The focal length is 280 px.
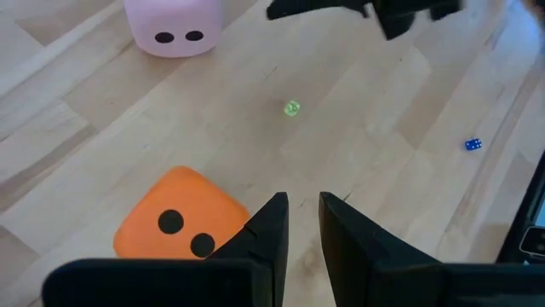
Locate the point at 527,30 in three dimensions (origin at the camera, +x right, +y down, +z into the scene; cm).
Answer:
(48.0, -24.1, 52.0)

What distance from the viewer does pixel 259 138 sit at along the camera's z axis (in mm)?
312

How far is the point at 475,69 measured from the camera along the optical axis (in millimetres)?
454

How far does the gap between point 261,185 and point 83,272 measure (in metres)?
0.27

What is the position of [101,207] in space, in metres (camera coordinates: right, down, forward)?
(-0.159, 0.046, 0.251)

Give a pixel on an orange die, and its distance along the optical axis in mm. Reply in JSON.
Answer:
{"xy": [174, 225], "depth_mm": 195}

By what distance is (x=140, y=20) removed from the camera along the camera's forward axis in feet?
0.80

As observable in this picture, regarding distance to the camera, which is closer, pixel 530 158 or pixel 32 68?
pixel 32 68

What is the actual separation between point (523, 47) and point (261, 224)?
2.199 feet

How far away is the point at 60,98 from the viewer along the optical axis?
256mm

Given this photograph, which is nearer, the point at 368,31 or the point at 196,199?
the point at 196,199

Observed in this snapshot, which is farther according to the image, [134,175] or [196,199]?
[134,175]

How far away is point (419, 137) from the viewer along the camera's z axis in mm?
389

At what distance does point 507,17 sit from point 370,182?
1.499ft

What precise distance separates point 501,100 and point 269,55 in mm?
410

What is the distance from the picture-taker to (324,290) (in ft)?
1.00

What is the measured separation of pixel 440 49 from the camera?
43.7 cm

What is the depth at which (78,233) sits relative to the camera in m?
0.24
